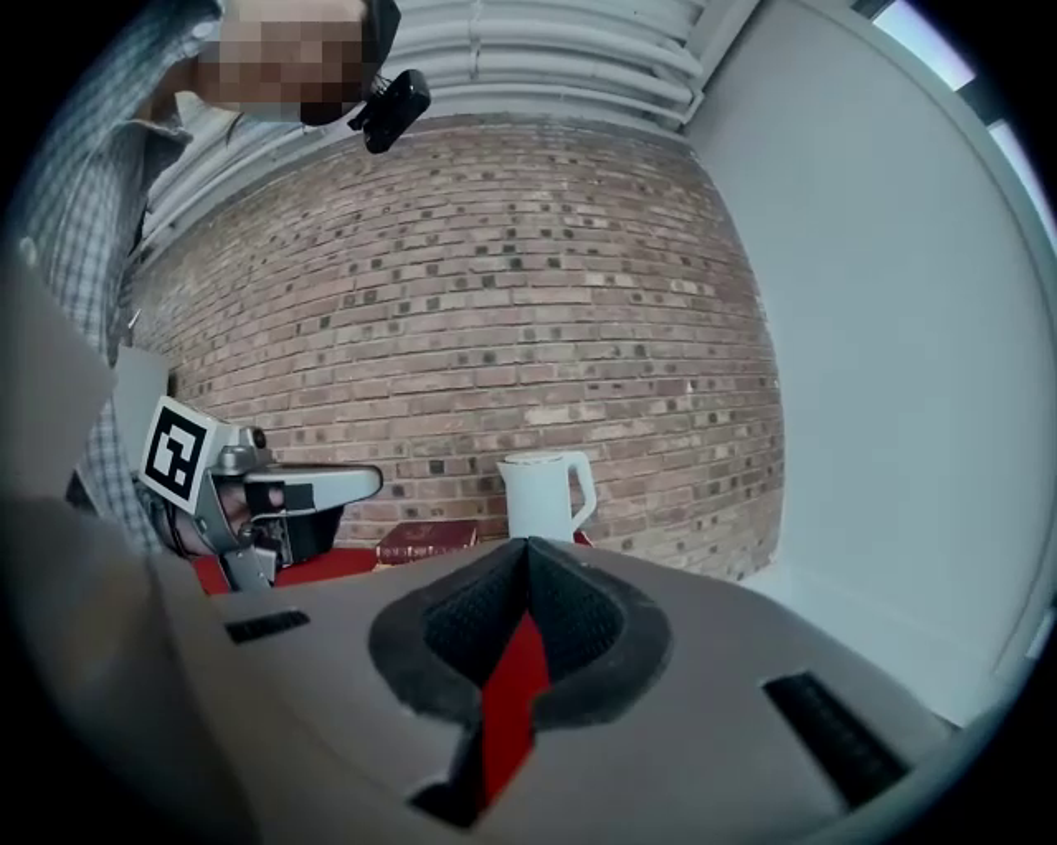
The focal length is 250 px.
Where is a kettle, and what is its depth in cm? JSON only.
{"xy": [534, 476], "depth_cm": 50.9}
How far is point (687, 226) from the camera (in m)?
0.751
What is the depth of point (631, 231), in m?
0.725
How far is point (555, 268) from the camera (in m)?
0.695
